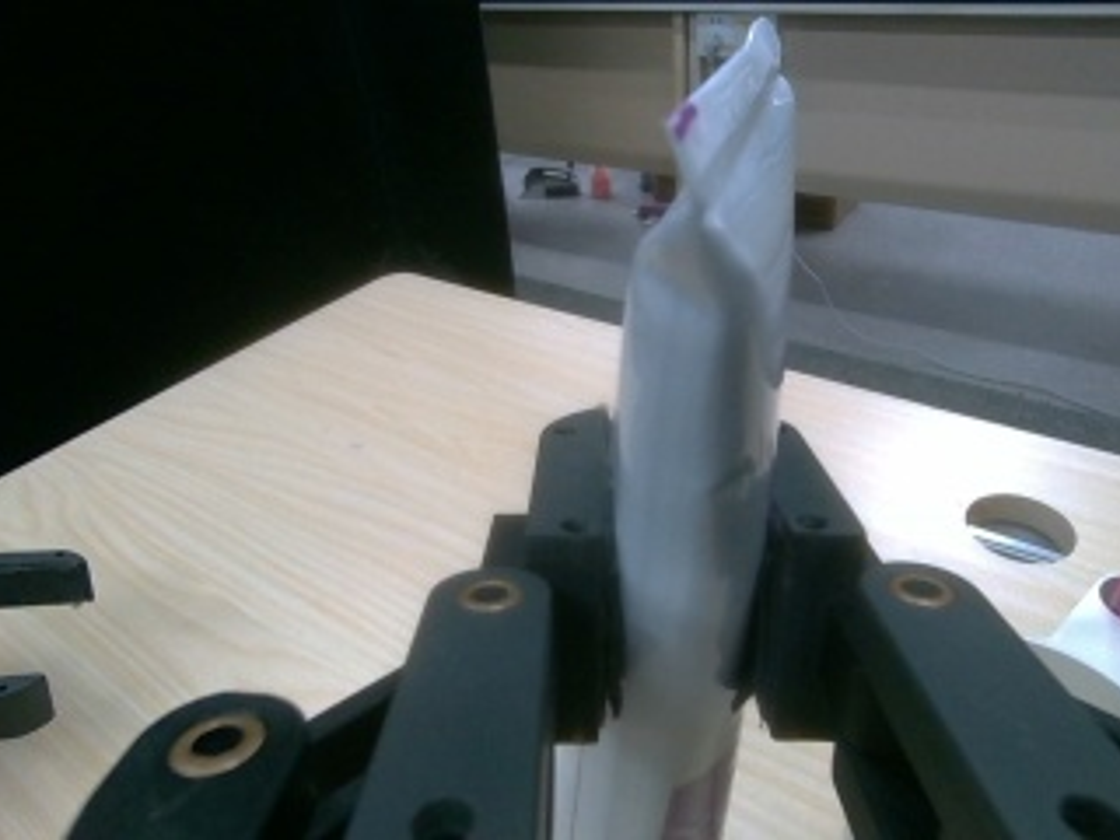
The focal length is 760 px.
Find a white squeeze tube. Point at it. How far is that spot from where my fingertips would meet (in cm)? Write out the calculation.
Where the fingertips would meet: pixel (655, 465), depth ≈ 11.2 cm
White squeeze tube: pixel (642, 782), depth ≈ 8.8 cm
Ahead = object depth - fingertip depth = 8.8 - 11.2 = -2.4 cm
Right of the fingertips ≈ -0.3 cm
Down from the fingertips ≈ 3.5 cm
Total distance = sqrt(ahead^2 + right^2 + down^2) = sqrt((-2.4)^2 + (-0.3)^2 + 3.5^2) = 4.3 cm
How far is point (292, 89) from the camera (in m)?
1.340
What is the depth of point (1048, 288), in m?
1.838
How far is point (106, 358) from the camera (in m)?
1.136
